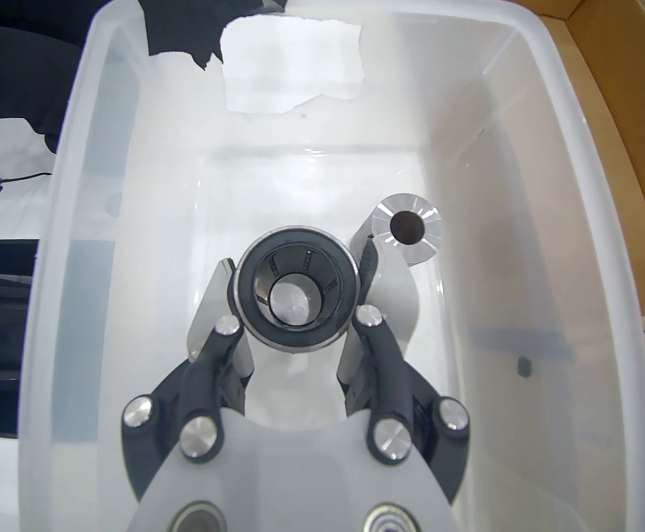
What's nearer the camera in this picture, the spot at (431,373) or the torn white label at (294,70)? The torn white label at (294,70)
